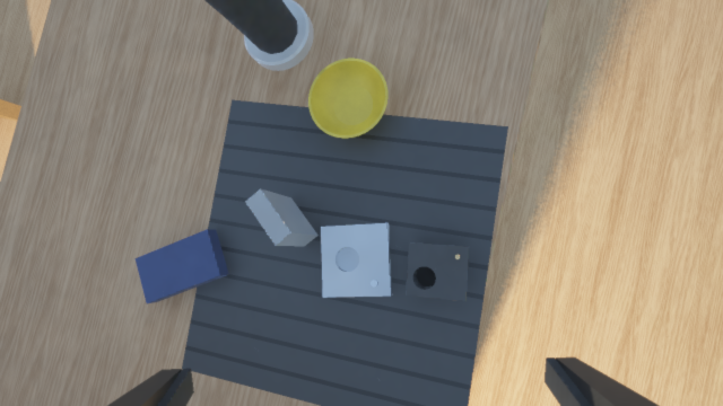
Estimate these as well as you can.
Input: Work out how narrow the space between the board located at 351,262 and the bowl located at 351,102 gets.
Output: 0.102 metres
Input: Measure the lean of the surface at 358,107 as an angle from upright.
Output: 90 deg
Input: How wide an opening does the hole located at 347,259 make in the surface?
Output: 0.030 metres
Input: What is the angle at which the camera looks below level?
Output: 76 deg
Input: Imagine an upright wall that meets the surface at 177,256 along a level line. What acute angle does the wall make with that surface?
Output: 90 deg
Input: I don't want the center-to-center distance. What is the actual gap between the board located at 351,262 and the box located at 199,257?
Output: 0.127 metres
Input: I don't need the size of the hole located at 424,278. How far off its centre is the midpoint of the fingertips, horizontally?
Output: 0.014 metres
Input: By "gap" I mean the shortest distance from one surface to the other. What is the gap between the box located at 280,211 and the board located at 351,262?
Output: 0.006 metres
